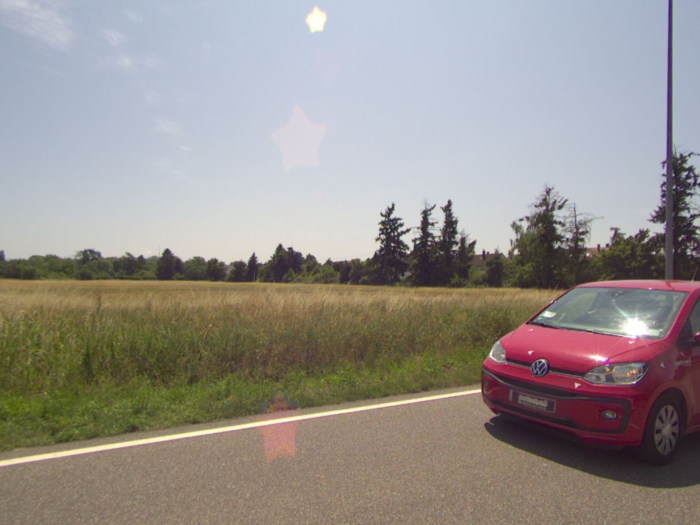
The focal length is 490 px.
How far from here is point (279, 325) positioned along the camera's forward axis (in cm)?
826

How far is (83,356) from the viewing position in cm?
590

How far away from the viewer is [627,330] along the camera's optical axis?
5147 millimetres

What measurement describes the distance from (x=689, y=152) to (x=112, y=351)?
91.9m

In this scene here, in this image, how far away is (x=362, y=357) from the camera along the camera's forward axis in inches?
296

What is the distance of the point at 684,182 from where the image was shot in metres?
78.0

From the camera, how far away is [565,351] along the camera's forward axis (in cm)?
525

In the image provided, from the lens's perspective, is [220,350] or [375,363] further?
[375,363]

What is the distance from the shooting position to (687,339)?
4645 millimetres

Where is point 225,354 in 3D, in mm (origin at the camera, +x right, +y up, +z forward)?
(-1795, -1257, 6891)

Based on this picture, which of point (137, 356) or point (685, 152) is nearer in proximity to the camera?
point (137, 356)

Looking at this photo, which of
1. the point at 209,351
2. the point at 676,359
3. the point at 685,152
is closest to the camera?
the point at 676,359

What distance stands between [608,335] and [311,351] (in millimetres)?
3978

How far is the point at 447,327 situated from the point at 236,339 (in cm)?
406

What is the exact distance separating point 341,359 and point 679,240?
8422 cm

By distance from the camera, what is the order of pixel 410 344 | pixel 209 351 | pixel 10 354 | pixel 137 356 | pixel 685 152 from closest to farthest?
pixel 10 354 < pixel 137 356 < pixel 209 351 < pixel 410 344 < pixel 685 152

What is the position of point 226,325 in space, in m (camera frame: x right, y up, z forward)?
(-2.10, -1.03, 8.19)

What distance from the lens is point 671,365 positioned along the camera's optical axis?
15.7 ft

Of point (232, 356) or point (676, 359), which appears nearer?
point (676, 359)

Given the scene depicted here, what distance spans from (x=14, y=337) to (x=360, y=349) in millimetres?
4874

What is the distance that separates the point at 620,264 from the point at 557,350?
82907 millimetres

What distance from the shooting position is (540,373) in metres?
5.40

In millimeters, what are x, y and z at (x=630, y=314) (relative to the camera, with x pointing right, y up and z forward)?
(3528, -635, 6560)
